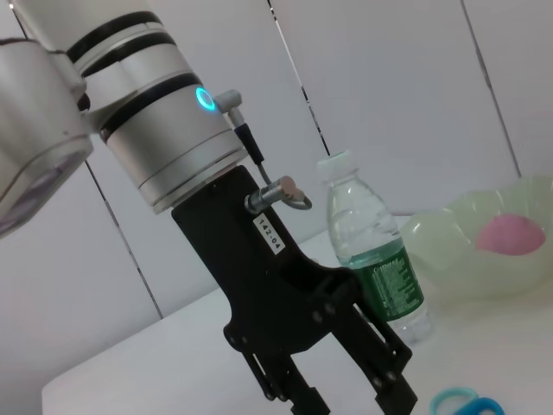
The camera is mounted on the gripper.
The pale translucent fruit plate seen at (449,246) sits 60.1 centimeters from the camera.
The pink peach seen at (511,233) sits 50.2 centimeters from the camera.
The spot at pixel (82,387) sits 69.7 centimeters from the camera.
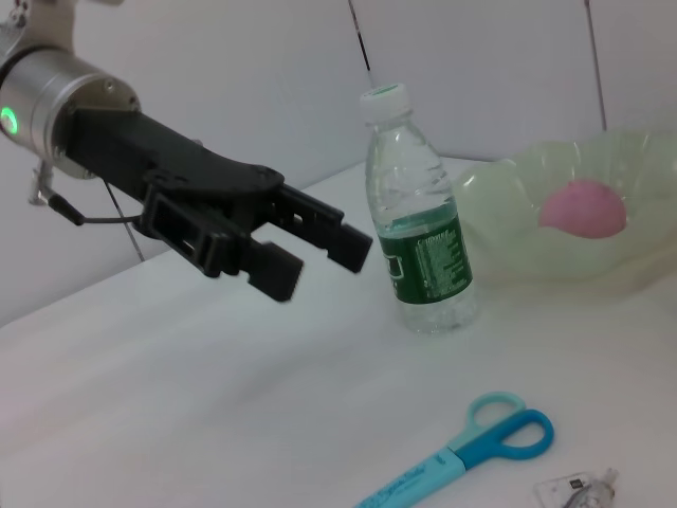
The scissors seen at (467,456) sits 33.9 centimeters from the camera.
The spot at pixel (491,341) sits 44.2 centimeters from the camera.
The spot at pixel (538,51) sits 66.1 centimeters from the camera.
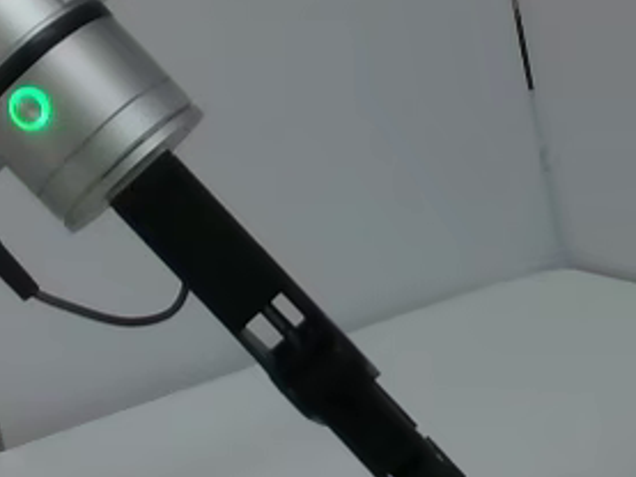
The spot at pixel (520,120) sits 95.5 centimeters from the camera.
The spot at pixel (228,200) sits 88.8 centimeters from the camera.
The spot at pixel (524,443) sits 67.9 centimeters from the camera.
